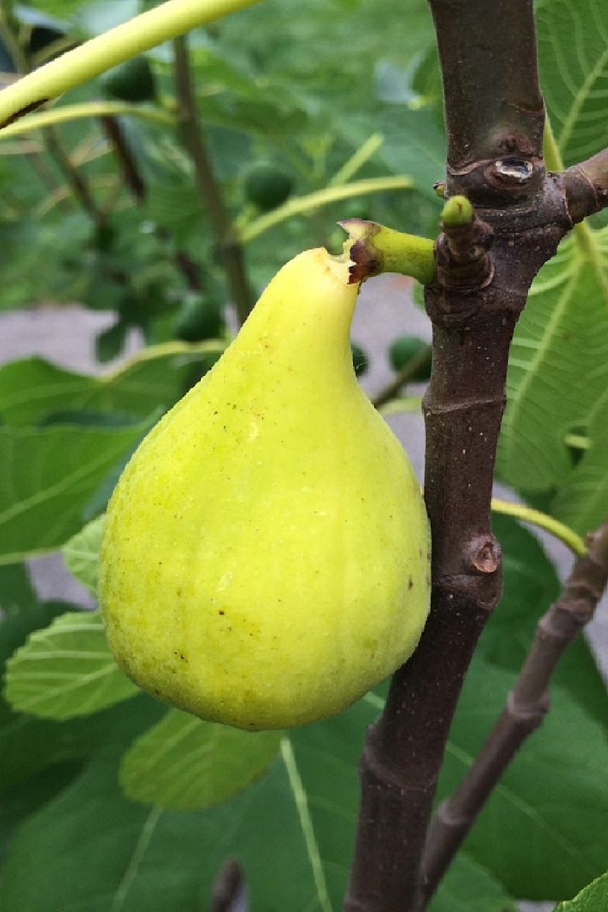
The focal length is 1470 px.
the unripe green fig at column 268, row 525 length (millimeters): 78
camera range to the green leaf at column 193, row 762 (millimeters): 333
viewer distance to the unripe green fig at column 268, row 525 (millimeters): 235
